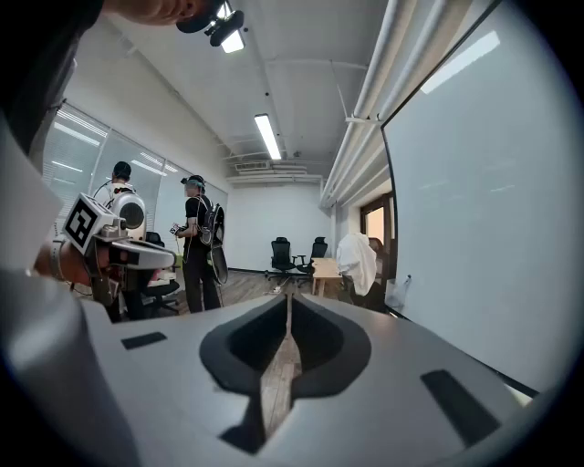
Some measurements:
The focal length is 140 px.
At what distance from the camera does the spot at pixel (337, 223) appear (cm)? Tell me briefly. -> The z-distance from the camera to the spot at pixel (337, 223) is 324.1 centimetres.
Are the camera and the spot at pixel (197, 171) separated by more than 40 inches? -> yep
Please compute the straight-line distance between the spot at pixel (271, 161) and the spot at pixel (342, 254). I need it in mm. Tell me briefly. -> distance from the spot at pixel (271, 161) to the spot at pixel (342, 254) is roughly 3043 millimetres
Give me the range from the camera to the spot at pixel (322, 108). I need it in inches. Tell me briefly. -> The estimated depth of the spot at pixel (322, 108) from the camera is 73.3 inches.
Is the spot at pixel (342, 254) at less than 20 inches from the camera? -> nope
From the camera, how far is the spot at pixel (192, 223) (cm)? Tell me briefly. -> From the lens, the spot at pixel (192, 223) is about 116.1 centimetres away.
